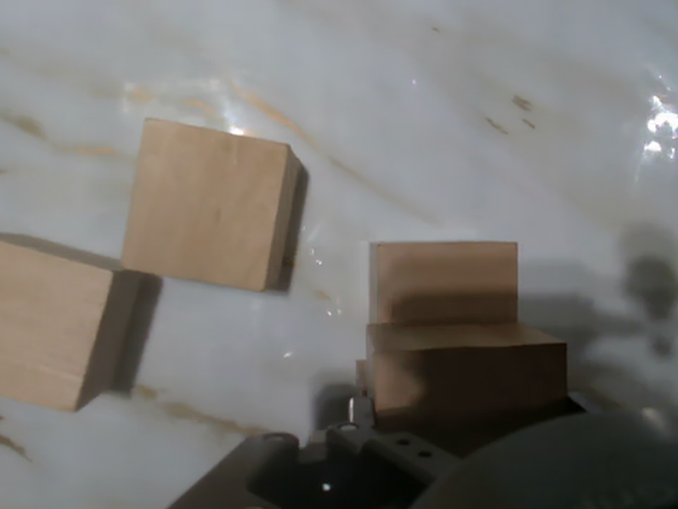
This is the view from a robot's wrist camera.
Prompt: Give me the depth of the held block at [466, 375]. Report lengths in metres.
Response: 0.185 m

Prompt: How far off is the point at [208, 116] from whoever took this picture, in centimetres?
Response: 31.0 cm

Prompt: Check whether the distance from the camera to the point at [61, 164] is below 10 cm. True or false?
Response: False

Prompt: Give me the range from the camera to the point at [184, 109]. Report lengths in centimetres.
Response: 30.9 cm

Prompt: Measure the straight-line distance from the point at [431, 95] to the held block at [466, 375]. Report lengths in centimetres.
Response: 17.2 cm

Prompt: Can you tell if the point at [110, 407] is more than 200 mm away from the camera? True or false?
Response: True

